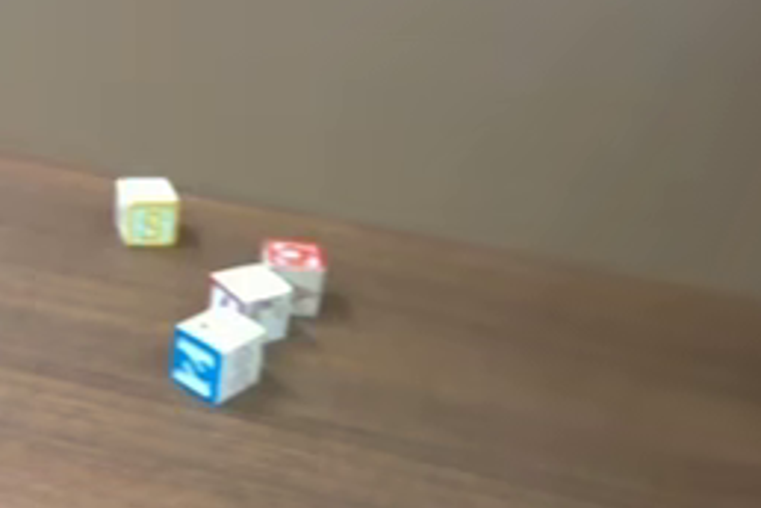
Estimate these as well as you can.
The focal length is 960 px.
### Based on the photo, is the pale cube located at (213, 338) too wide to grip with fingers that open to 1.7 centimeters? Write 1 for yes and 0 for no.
1

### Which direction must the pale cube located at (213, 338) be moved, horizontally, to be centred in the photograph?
right

